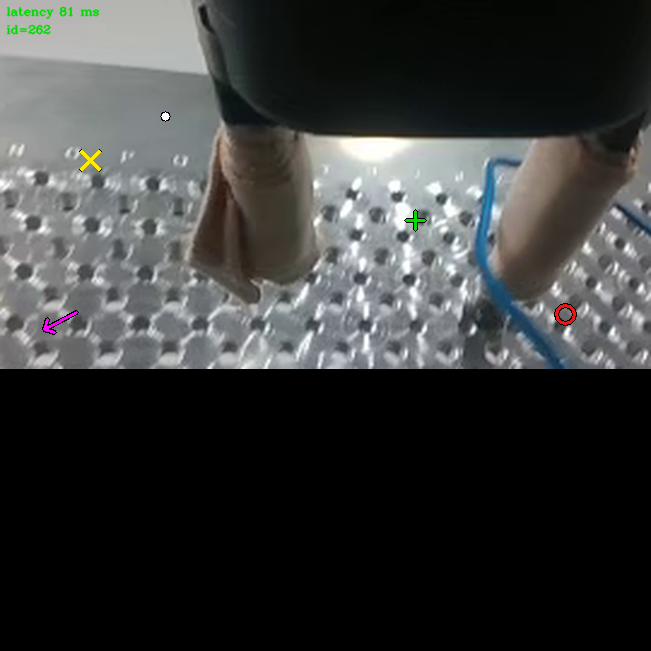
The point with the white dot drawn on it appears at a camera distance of 31.4 cm.
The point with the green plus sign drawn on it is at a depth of 30.5 cm.
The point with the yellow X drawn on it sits 29.5 cm from the camera.
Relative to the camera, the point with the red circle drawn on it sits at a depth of 29.0 cm.
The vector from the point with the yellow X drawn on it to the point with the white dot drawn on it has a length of 3.7 cm.
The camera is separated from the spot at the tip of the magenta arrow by 25.2 cm.
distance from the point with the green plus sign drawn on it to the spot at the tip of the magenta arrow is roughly 14.6 cm
